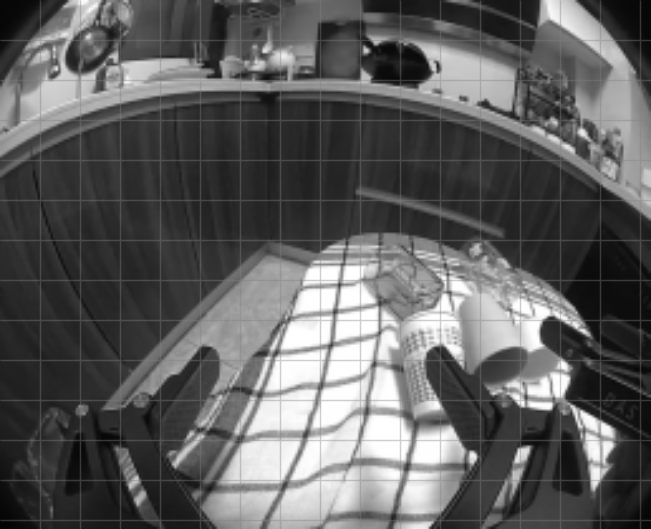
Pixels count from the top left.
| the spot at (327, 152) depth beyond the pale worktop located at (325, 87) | 165 mm |
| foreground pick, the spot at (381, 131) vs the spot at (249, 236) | The spot at (381, 131) |
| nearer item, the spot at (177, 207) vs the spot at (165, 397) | The spot at (165, 397) |
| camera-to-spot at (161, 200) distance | 538 mm |
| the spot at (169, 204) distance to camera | 570 mm |
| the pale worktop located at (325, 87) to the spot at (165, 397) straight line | 909 mm |
